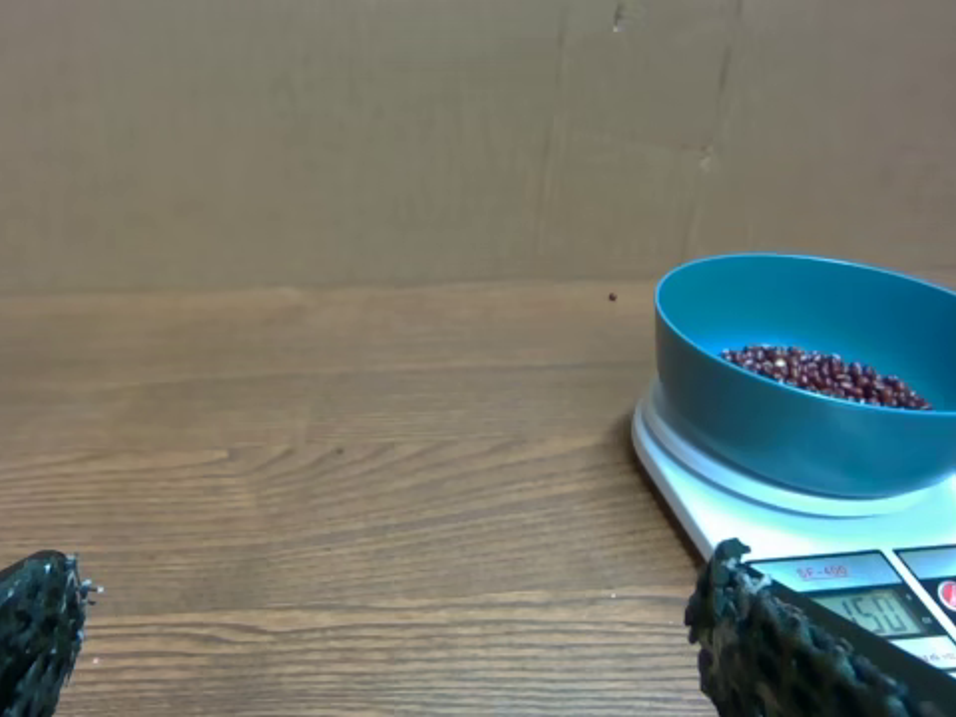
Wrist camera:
Q1. how far is the bowl near (835, 431) in front of gripper along the direction its pointing
Options: 156 millimetres | 264 millimetres | 445 millimetres | 93 millimetres
A1. 156 millimetres

Q2. sideways move needed to align with the bowl near (835, 431)?
Options: right 183 millimetres | left 183 millimetres
A2. right 183 millimetres

